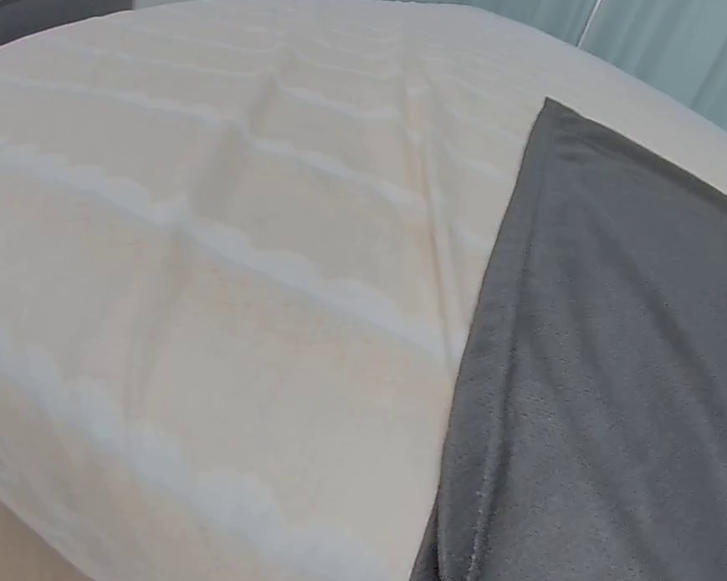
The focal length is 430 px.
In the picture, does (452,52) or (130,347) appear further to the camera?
(452,52)

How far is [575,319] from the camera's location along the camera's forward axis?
0.526ft

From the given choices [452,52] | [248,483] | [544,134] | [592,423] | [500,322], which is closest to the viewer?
[248,483]

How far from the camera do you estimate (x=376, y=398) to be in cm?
12.0

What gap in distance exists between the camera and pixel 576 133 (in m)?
0.326

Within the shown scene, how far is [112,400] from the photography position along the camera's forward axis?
11.8cm

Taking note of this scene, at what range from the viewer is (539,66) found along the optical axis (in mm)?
572

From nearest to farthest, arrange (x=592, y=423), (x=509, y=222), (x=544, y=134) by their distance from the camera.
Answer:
(x=592, y=423), (x=509, y=222), (x=544, y=134)

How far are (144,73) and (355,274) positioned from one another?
10.17 inches

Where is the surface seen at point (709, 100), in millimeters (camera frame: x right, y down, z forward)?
(1113, -743, 1202)

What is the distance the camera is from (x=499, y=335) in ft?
0.472

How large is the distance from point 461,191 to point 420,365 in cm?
11.8

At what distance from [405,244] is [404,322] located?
0.143 feet

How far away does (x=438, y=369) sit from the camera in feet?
0.430

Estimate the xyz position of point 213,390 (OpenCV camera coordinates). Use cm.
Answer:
(-4.2, 2.6, 11.9)

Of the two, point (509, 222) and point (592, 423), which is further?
point (509, 222)

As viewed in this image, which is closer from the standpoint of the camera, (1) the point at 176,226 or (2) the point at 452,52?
(1) the point at 176,226

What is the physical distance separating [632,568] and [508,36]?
89.1 cm

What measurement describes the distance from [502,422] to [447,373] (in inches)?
0.90

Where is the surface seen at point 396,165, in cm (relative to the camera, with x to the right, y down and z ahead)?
(1.6, -6.4, 22.8)

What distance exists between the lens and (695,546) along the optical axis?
0.094 m

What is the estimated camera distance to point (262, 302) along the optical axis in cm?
14.3

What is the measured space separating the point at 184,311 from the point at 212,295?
1.0cm
